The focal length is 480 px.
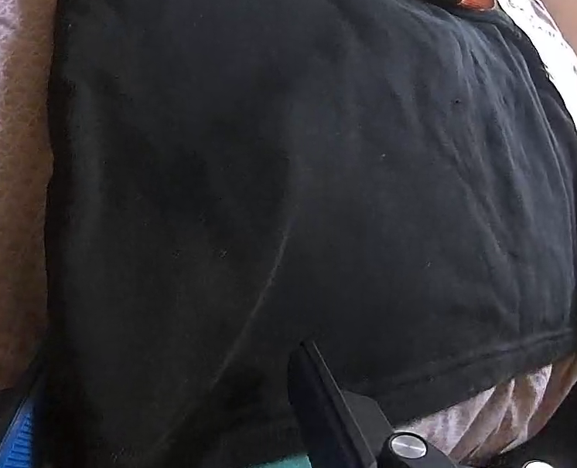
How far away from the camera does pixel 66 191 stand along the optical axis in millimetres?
100

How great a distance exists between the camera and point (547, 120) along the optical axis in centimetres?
34.9

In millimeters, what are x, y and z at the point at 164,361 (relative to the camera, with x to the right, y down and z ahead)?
(-27, 29, 101)

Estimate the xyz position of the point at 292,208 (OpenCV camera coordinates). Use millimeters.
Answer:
(1, -7, 137)

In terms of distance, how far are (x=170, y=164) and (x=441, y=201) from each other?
122 mm

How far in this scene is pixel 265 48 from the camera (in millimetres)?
156

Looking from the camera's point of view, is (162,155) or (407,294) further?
(407,294)

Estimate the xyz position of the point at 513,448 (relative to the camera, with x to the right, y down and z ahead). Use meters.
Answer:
(0.144, 0.125, 0.246)

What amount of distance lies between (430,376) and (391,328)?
0.030 meters

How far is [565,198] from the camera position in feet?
1.006

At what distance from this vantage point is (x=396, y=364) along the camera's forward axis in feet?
0.505

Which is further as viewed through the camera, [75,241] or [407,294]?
[407,294]

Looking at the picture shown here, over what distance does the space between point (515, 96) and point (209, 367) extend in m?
0.300

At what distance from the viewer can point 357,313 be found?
146 mm

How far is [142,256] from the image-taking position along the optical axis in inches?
4.18

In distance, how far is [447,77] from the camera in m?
0.233

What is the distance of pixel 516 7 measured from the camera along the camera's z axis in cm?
52.3

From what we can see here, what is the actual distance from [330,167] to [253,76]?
38 millimetres

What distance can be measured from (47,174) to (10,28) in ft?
0.157

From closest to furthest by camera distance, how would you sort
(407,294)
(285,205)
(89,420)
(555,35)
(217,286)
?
(89,420), (217,286), (285,205), (407,294), (555,35)

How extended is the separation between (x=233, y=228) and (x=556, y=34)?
0.754m

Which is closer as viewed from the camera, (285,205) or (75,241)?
(75,241)

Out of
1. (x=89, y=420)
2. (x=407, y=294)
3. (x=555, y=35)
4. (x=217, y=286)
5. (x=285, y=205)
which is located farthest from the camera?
(x=555, y=35)
